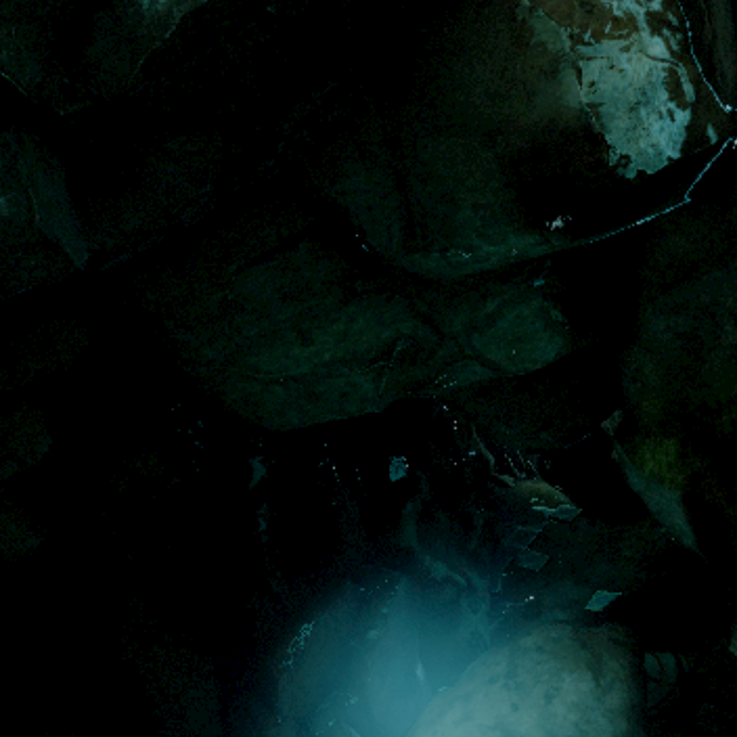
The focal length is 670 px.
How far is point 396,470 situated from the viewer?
24550 millimetres

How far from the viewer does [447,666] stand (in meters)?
21.3

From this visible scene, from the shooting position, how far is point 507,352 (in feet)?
34.4

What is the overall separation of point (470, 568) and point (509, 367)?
14.8m

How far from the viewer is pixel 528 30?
269 inches

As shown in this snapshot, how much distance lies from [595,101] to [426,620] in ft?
58.0

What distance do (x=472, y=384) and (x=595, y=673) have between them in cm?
543

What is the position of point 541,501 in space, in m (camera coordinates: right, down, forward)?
(7.29, 5.63, 28.60)

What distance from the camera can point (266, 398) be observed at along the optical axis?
11430 mm

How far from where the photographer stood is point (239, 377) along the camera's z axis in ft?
36.5

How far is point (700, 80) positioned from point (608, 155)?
64.3 inches

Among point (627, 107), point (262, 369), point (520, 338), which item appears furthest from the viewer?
point (262, 369)

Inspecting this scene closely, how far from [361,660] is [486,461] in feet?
35.0

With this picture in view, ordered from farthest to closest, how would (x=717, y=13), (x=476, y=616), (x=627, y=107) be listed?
(x=476, y=616) > (x=717, y=13) > (x=627, y=107)

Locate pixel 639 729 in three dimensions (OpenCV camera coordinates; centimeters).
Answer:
(447, 597, 1124)

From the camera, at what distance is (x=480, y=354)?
10.7m

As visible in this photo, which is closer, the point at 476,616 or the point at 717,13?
the point at 717,13

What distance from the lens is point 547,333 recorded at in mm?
9972

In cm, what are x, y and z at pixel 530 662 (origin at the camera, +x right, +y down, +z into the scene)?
(298, 542, 1248)

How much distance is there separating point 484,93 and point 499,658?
34.1 ft

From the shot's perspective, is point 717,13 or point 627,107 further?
point 717,13

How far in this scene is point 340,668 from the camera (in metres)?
19.9
